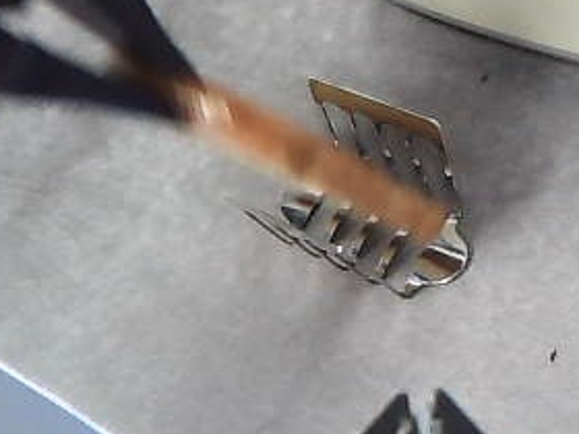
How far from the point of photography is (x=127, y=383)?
1.602 feet

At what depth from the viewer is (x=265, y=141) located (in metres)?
0.325

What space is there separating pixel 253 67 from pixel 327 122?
76 millimetres

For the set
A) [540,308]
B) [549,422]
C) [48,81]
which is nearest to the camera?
[48,81]

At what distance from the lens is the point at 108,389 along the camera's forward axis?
491mm

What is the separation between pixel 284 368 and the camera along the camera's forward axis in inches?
17.86

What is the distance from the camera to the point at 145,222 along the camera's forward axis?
540mm

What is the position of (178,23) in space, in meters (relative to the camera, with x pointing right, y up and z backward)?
(-0.069, 0.123, -0.615)

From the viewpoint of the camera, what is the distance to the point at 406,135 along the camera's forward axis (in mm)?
445

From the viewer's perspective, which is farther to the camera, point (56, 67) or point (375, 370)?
point (375, 370)

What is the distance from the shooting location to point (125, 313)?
1.680 feet

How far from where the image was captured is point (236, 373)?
18.25 inches

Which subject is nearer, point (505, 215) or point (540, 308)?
point (540, 308)

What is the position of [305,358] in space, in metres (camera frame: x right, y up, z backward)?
(0.007, -0.068, -0.451)

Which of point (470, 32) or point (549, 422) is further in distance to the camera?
point (470, 32)

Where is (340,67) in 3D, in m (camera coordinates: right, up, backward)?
(0.029, 0.086, -0.539)

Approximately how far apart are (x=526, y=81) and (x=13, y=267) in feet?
1.014

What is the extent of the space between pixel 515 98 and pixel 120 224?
0.233 meters

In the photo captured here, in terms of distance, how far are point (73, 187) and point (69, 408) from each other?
142 mm

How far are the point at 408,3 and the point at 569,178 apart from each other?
0.465 feet

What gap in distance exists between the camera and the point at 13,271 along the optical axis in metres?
0.562

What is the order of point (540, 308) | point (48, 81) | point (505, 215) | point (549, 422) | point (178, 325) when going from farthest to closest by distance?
point (178, 325), point (505, 215), point (540, 308), point (549, 422), point (48, 81)

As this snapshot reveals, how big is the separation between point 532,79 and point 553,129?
1.40 inches
